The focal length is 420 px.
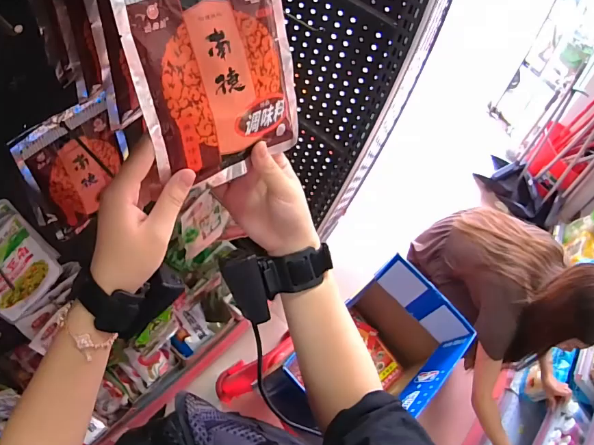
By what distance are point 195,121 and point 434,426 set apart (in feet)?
5.314

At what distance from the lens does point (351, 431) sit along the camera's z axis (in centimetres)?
34.0

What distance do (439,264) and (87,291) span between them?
1.167 m

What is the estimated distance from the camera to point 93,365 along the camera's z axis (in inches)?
11.13

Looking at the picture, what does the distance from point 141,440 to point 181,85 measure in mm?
373

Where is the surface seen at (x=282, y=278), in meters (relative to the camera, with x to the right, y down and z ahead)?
(-0.013, 0.051, 0.388)

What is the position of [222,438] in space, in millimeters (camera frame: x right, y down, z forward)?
(-67, 243, 428)

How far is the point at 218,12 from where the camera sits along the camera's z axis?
10.52 inches

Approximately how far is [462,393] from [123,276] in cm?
141.8

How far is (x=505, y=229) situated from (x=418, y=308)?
1.562 ft

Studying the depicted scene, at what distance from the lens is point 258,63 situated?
299 mm

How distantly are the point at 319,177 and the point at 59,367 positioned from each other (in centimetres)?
77.5

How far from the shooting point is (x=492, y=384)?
1.048 m

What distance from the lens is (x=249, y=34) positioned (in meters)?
0.288

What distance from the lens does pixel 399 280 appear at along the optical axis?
1294 mm

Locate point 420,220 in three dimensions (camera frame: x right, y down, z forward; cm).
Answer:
(58.7, -0.1, 192.3)

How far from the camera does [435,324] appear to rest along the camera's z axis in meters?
0.815

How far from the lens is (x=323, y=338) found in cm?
37.1
